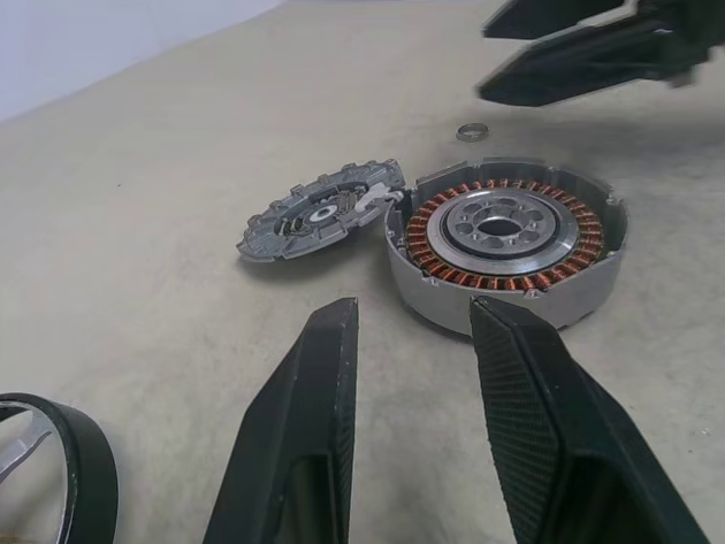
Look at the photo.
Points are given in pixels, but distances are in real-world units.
(1) Give an estimate of the distance between the spot at pixel (x=445, y=334) and the spot at pixel (x=631, y=446).
Solution: 10.3 centimetres
(2) From this vantage point, how far off is the spot at pixel (x=656, y=438)?
Solution: 12.4 centimetres
(3) Checking: how far is the spot at pixel (x=631, y=446) from my camera right now?
Solution: 6.1 centimetres
(4) Measure the straight-line distance from the spot at pixel (x=273, y=176) to the spot at pixel (x=590, y=194).
Solution: 17.2 centimetres
